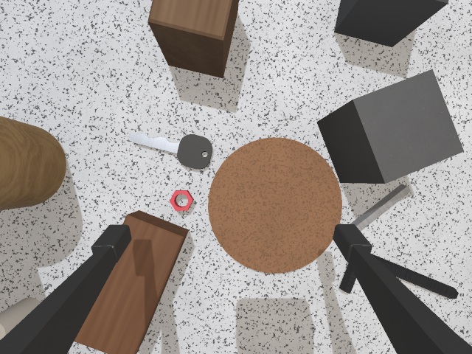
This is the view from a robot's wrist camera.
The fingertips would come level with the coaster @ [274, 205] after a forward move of 1.6 inches.
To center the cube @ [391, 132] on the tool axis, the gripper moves 3.2 inches to the right and 1.7 inches up.
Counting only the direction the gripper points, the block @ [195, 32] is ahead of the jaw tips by 1.5 inches.
